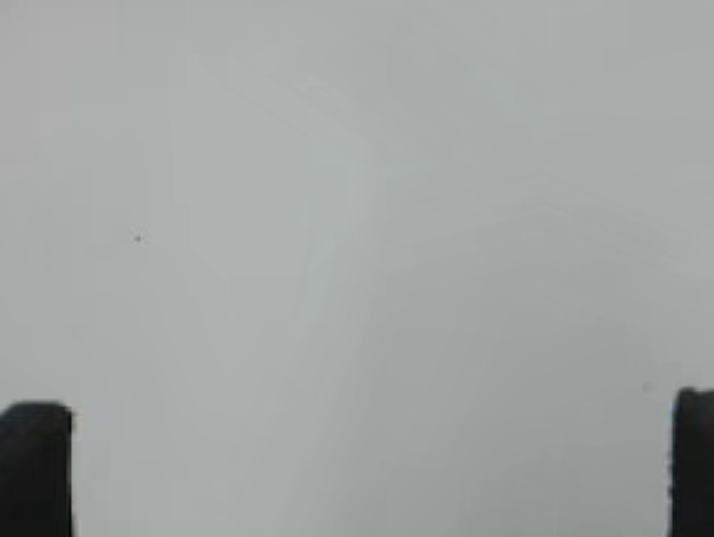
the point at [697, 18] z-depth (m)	0.490
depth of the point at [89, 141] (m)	0.437
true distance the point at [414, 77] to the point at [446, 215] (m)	0.067
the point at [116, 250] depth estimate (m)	0.411
